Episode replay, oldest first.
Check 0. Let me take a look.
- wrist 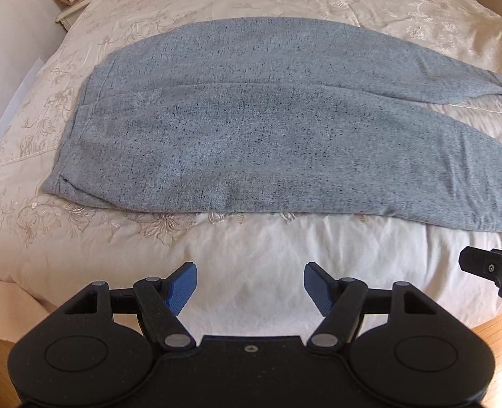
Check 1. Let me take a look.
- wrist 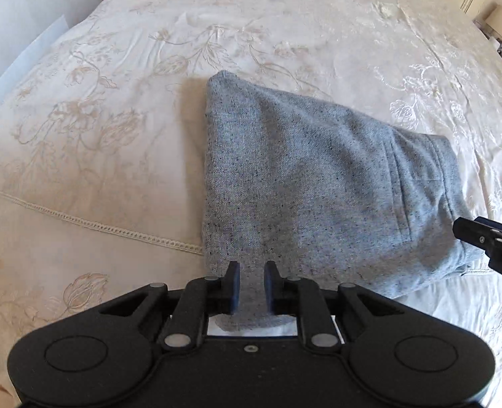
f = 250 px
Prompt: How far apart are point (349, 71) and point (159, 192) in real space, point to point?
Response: 11.3 inches

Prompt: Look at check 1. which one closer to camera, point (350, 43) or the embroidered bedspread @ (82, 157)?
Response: the embroidered bedspread @ (82, 157)

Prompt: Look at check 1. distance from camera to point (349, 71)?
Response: 11.3 inches

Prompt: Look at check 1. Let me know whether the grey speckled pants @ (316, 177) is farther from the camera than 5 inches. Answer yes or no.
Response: yes

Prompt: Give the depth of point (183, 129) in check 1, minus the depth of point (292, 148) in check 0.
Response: -2.2 inches

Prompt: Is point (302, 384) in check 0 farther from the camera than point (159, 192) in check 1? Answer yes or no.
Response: no

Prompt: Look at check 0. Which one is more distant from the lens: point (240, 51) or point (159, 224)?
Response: point (240, 51)

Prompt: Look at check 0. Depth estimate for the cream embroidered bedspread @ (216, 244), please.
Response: 9.5 inches

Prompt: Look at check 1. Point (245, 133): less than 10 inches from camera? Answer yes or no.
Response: yes

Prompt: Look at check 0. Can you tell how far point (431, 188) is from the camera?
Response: 9.6 inches

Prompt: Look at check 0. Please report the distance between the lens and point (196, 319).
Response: 8.5 inches

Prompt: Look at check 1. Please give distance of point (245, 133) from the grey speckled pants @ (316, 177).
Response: 2.7 inches

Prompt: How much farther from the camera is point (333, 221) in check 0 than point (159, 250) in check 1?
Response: 2.8 inches

